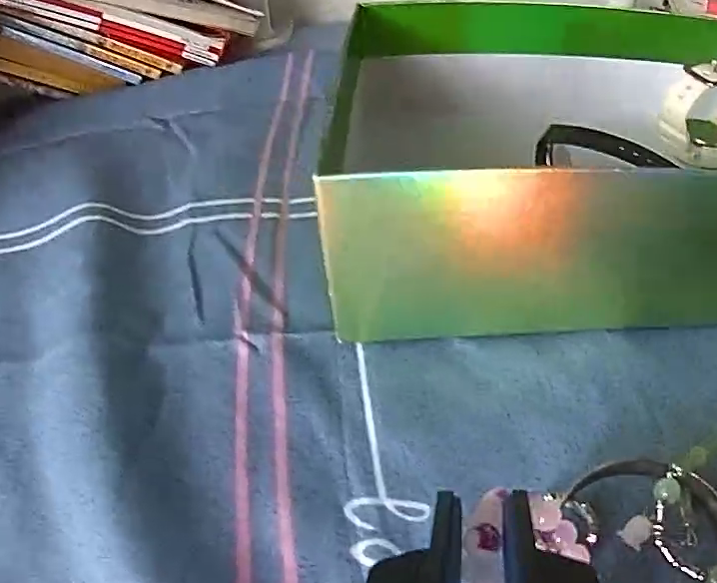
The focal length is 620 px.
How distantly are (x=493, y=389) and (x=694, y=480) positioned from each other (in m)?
0.08

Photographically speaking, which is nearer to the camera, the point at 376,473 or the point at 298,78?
the point at 376,473

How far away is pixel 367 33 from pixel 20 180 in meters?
0.25

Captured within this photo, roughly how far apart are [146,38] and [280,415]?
0.37 m

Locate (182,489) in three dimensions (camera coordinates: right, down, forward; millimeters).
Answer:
(-61, 64, 192)

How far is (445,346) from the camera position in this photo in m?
0.23

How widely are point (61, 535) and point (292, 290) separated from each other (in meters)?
0.14

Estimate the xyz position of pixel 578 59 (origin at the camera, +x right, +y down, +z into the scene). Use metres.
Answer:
(0.129, -0.146, 0.342)

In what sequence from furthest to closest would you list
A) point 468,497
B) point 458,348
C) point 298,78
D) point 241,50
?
point 241,50, point 298,78, point 458,348, point 468,497

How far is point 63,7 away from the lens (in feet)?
1.34

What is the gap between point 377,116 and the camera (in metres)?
0.36

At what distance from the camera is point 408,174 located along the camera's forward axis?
18.1 centimetres

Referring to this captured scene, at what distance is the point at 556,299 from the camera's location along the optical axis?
21.3cm

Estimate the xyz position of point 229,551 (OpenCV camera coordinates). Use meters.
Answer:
(-0.042, 0.078, 0.174)

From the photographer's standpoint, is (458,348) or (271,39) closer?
(458,348)

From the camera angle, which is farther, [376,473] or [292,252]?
[292,252]

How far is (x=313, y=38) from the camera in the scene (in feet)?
1.77

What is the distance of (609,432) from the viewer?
190 millimetres

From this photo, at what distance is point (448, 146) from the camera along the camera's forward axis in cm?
33.4

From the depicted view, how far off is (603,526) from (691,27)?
313mm

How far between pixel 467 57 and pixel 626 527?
0.28 meters

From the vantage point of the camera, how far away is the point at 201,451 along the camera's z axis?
20.4cm

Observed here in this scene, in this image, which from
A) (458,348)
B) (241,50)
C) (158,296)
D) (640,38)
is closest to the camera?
(458,348)
